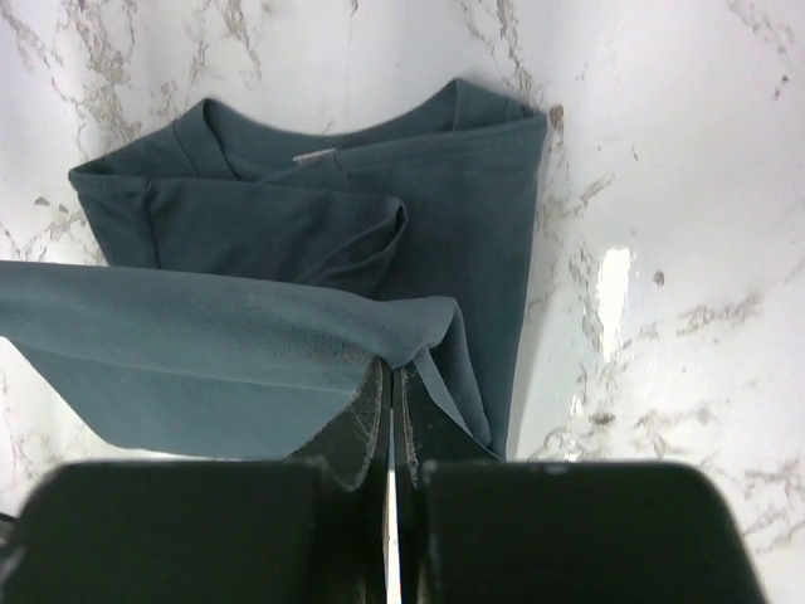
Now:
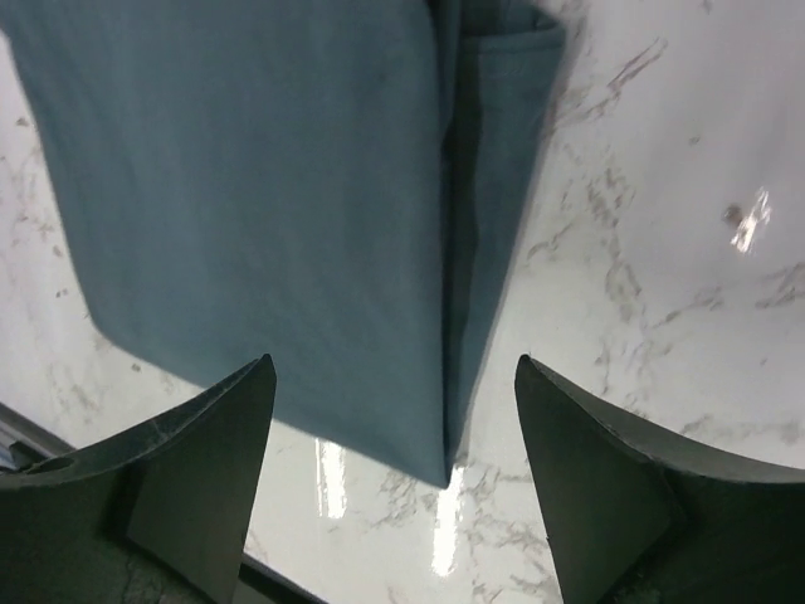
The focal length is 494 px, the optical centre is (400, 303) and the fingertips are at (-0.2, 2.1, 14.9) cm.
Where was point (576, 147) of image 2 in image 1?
[560, 235]
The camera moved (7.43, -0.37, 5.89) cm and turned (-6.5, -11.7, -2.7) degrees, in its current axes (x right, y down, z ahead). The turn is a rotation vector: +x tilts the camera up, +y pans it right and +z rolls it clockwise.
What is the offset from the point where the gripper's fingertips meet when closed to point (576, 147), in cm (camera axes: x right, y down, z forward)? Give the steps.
Same point in image 1: (560, 235)
Lens distortion: small
Corrected for the turn = (560, 235) rotated by (6.5, 11.7, 2.7) degrees = (692, 178)
Shift in x = 692 - 576 = 116 px
Pixels from centre = 692 - 400 = 292 px
Depth = (focal length * move right - pixels from centre * move ahead) / shift = (494 * 7.43 - 292 * 5.89) / 116 = (3670.42 - 1719.88) / 116 = 1950.54 / 116 = 16.8 cm
Right of the camera = (x - centre x) * depth / focal length = (576 - 400) * 16.8 / 494 = 6.0 cm
Down from the camera = (y - centre y) * depth / focal length = (147 - 303) * 16.8 / 494 = -5.3 cm
From the fingertips = (right, down, depth) - fingertips = (6.0, -5.3, 16.8) - (-0.2, 2.1, 14.9) = (6.2, -7.4, 1.9) cm
If I closed now, would that point be between the fingertips? no
